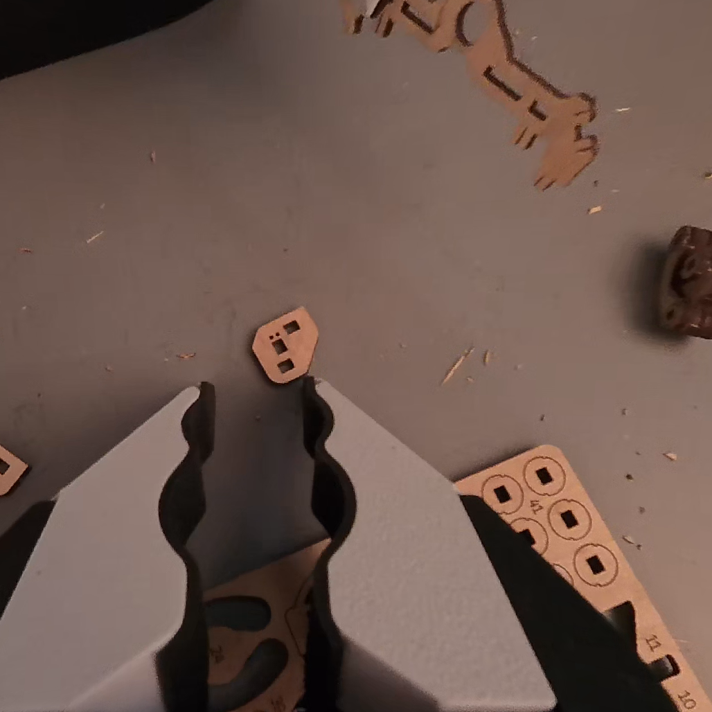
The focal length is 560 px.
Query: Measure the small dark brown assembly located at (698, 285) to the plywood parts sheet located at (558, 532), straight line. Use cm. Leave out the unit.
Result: 7.6
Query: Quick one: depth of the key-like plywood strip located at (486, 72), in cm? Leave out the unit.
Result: 13.9
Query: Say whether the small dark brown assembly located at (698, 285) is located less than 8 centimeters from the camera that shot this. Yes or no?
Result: No
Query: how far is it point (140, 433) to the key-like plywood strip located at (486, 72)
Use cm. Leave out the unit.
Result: 10.9
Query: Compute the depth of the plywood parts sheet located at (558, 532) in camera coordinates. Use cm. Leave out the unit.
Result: 14.6
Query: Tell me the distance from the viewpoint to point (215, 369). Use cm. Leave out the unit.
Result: 15.6
